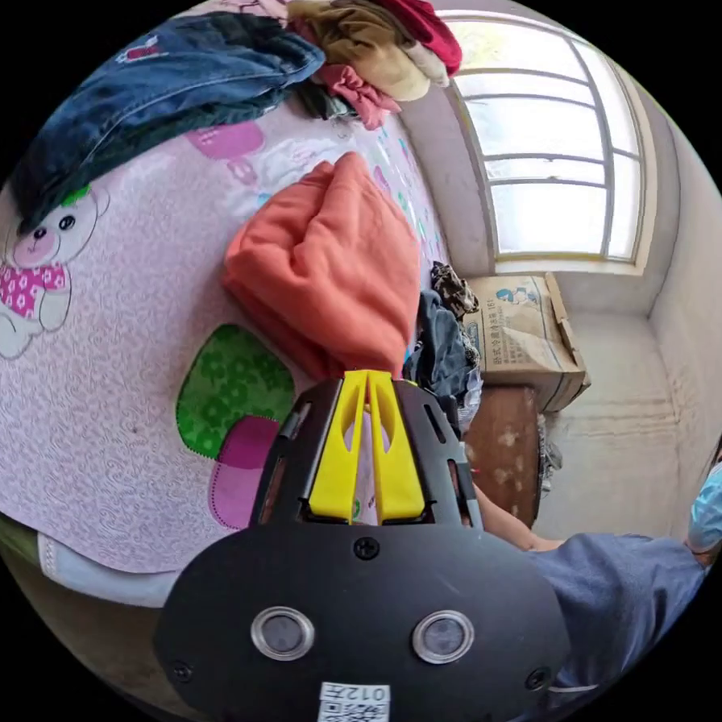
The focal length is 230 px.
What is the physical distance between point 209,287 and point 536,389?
2.054m

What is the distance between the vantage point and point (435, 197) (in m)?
1.728

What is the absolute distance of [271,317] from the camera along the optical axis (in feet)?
0.756

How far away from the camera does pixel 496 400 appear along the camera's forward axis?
1.518 m

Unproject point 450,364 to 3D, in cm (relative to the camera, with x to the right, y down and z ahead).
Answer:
(43.1, 1.3, 104.0)

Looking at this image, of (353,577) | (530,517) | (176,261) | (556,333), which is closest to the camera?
(353,577)

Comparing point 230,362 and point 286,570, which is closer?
point 286,570

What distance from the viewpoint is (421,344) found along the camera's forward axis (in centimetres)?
85.6

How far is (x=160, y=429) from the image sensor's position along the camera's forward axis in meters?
0.138

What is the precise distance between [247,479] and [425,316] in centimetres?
81.0

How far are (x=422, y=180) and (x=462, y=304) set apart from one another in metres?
1.135

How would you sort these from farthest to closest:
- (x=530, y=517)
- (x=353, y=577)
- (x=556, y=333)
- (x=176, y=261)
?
1. (x=556, y=333)
2. (x=530, y=517)
3. (x=176, y=261)
4. (x=353, y=577)

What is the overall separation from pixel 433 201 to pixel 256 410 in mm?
2214

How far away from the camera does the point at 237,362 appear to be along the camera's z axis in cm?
22.2

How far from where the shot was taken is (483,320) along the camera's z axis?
71.01 inches

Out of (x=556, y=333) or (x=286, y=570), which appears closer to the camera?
(x=286, y=570)

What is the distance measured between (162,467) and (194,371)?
9.2 centimetres

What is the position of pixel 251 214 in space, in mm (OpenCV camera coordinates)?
(-137, -187, 235)

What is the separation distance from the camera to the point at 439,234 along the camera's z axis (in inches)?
68.40

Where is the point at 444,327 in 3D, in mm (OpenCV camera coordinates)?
(395, -163, 1032)

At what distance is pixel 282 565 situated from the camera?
0.127 ft

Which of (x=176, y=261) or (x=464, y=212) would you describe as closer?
(x=176, y=261)

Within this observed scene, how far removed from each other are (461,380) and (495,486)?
855 mm
